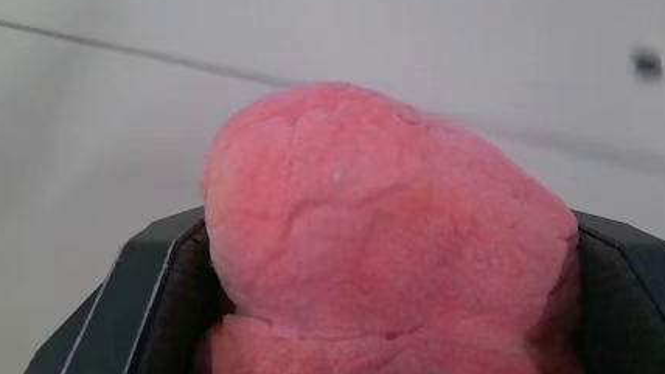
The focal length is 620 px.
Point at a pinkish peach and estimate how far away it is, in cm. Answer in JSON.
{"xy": [382, 328], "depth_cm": 6.8}
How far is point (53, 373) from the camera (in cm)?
6.0
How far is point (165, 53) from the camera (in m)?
0.202
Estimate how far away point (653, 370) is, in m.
0.064
